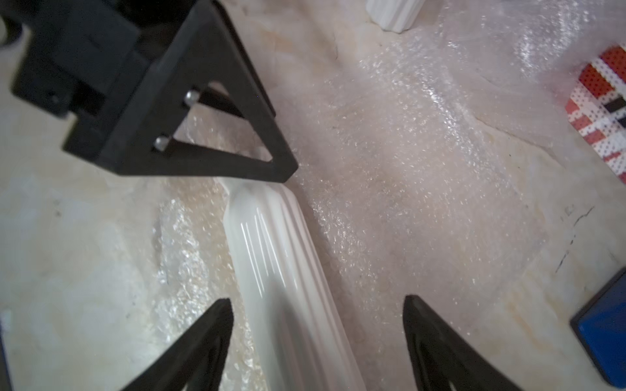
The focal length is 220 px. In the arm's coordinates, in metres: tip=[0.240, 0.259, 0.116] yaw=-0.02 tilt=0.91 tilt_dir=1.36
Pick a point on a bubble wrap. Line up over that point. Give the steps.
Bubble wrap: at (420, 220)
Where the gripper would land: (299, 311)
Offset right in the image ≈ 0.141 m
Offset up in the image ≈ 0.080 m
Image right, in the arm's axes = (cos(yaw), sin(yaw)) = (cos(-0.02), sin(-0.02)) = (1.000, -0.020)
Image up, in the arm's axes = (-sin(yaw), cos(yaw)) = (0.020, 1.000)
Move = offset right × image right + offset up × image up = 0.141 × (1.000, -0.020) + 0.080 × (0.020, 1.000) = (0.143, 0.077) m
Target = tip + move = (0.240, 0.259) + (0.143, 0.077) = (0.383, 0.336) m
Length of the move = √(0.143² + 0.077²) = 0.162 m
Lined up before moving (within 0.02 m)? 0.162 ≥ 0.02, so no
